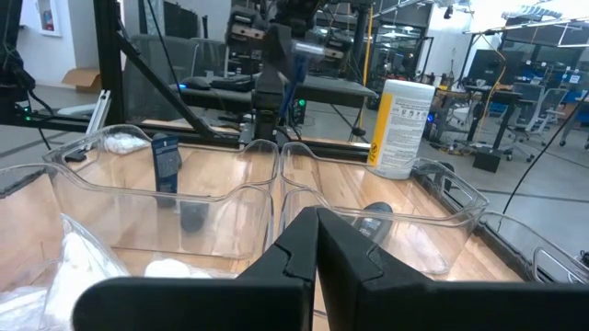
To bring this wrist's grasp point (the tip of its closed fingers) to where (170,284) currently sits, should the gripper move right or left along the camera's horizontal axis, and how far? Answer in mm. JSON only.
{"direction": "left", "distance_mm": 24}

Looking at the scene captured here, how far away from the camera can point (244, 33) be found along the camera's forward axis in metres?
0.41

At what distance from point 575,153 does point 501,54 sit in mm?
2662

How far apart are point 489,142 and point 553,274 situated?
5.38m

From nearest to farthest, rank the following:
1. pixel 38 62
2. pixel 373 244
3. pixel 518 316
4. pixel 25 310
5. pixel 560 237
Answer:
pixel 518 316 < pixel 373 244 < pixel 25 310 < pixel 560 237 < pixel 38 62

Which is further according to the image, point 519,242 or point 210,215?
point 519,242

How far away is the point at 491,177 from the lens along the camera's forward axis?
3.90m

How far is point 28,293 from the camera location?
0.879ft

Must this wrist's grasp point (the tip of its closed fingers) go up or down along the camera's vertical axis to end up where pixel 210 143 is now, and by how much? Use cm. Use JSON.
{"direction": "up", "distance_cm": 8.2}

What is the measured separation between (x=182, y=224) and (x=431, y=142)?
5161 millimetres

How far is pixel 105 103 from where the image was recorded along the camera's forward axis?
0.67 meters

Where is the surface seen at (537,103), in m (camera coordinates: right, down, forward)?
(3.827, -1.028, 4.608)

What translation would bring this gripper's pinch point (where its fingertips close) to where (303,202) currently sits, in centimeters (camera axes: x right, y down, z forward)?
(0.1, 1.7, 20.4)

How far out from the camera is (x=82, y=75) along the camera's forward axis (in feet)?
13.83

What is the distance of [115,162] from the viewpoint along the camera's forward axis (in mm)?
584

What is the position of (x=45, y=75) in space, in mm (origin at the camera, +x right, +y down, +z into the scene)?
(-3595, -1359, 4290)

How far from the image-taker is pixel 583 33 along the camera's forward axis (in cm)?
438.9

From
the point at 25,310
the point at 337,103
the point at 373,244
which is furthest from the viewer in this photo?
the point at 337,103

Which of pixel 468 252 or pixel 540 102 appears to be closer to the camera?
pixel 468 252

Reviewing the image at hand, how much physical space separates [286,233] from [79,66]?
17.992 ft

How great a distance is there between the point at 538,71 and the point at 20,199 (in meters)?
6.14

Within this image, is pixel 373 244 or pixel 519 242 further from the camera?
pixel 519 242

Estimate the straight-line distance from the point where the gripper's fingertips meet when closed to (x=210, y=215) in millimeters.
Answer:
246

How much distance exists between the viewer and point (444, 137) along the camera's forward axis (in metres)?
4.85

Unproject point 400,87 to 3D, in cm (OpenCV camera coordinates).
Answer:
(23.1, -17.3, 63.3)

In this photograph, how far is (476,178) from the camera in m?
3.79

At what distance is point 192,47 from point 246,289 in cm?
200.8
